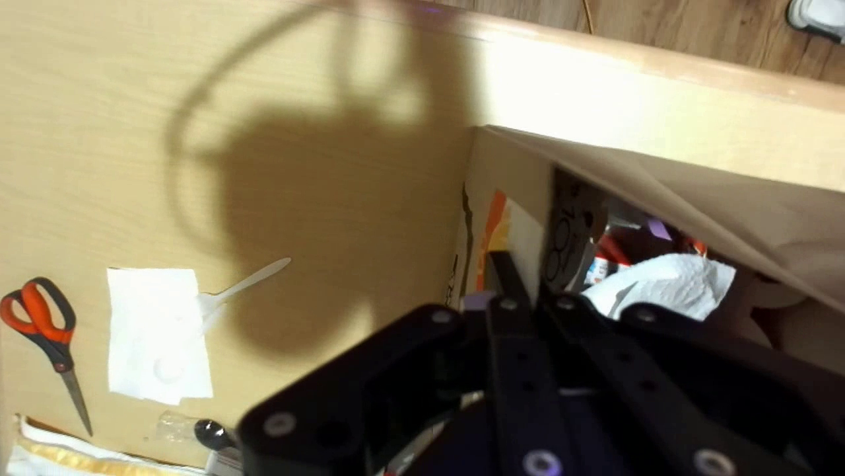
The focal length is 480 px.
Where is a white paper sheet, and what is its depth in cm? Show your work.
Pixel: (156, 316)
Opposite edges: (110, 337), (200, 336)
Size in pixels = √((200 - 110)² + (337 - 336)²) = 90 px
Real size ≈ 11.0 cm
Distance = focal length · real size / size in pixels = 480 · 11.0 / 90 = 58.7 cm
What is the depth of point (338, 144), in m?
0.498
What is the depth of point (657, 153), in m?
0.488
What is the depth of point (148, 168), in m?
0.514
